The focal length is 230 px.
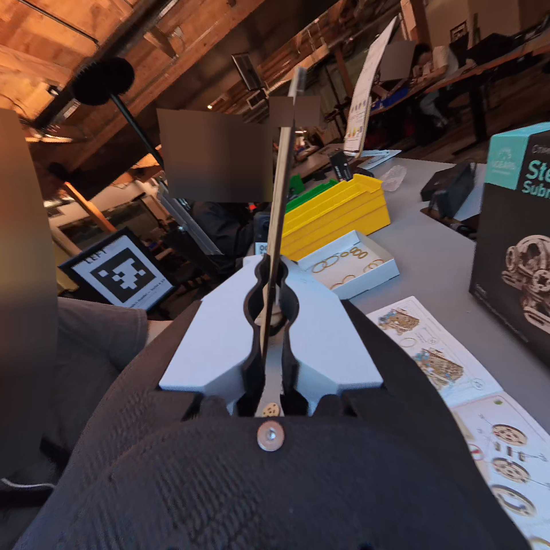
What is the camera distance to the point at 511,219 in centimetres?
19.7

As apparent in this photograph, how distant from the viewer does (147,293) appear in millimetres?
910

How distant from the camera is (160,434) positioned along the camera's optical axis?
5.1 centimetres

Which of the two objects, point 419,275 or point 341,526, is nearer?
point 341,526

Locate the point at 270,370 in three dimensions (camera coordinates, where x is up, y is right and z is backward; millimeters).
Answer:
(-153, -8, -370)

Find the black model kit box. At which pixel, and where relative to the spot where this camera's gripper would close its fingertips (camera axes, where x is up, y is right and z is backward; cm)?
(518, 238), offset (1.8, 20.5, -4.0)

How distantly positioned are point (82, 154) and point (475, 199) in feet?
21.742

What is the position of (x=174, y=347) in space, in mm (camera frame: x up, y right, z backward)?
(-24, -33, -75)

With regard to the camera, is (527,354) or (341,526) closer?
(341,526)

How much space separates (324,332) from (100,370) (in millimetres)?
469

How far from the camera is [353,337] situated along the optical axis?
0.078 m

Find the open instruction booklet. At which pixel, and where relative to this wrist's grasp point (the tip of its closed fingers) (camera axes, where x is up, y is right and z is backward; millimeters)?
(446, 372), offset (-109, 171, -75)

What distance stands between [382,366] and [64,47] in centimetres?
501.0

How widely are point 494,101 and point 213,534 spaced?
5344 millimetres

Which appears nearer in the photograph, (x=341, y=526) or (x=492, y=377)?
(x=341, y=526)

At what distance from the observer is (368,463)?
46 mm

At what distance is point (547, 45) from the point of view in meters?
1.254

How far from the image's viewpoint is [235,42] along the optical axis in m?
3.999

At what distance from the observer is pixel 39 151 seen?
4584mm
